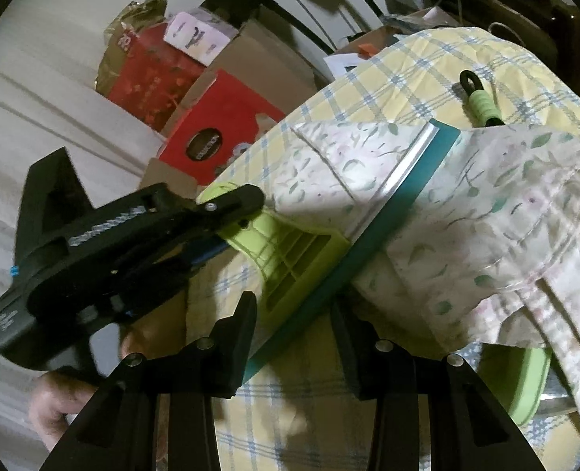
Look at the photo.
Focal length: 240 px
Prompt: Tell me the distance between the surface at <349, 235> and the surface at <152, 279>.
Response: 12.5 cm

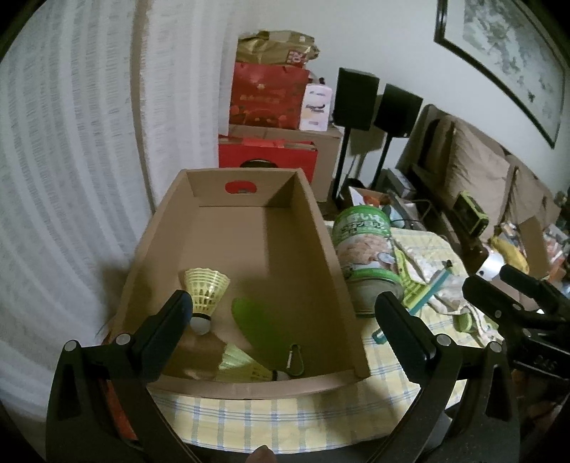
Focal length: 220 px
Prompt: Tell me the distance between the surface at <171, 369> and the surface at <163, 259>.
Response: 15.0 cm

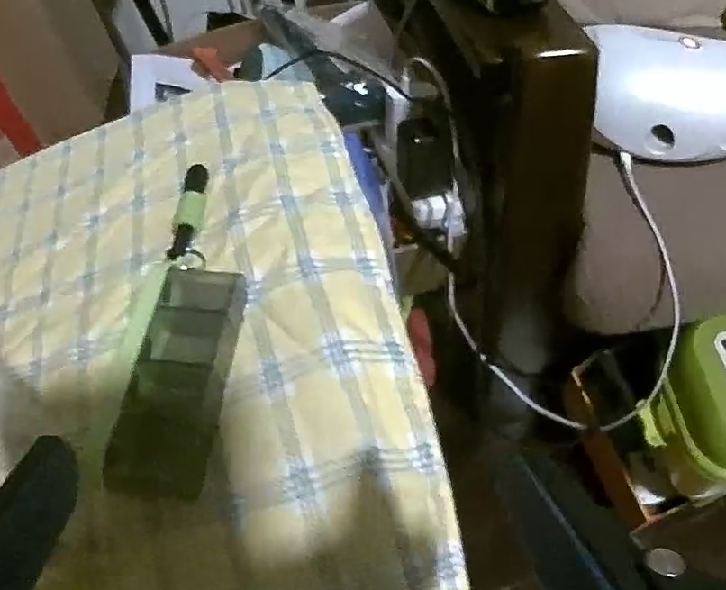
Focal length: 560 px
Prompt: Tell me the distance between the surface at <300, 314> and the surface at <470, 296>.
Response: 37.6 cm

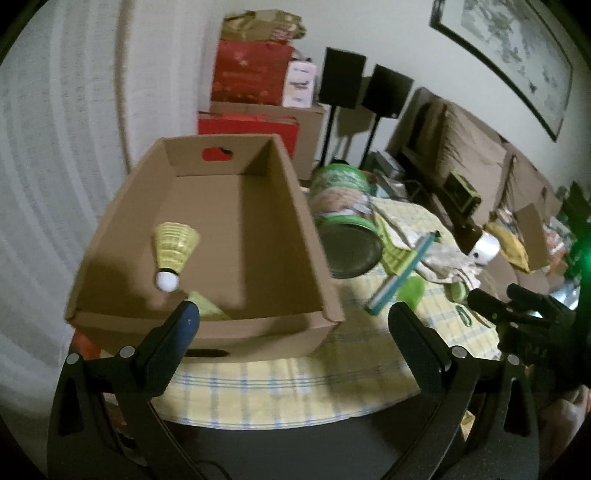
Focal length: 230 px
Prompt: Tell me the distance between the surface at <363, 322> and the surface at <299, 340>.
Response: 12.4 cm

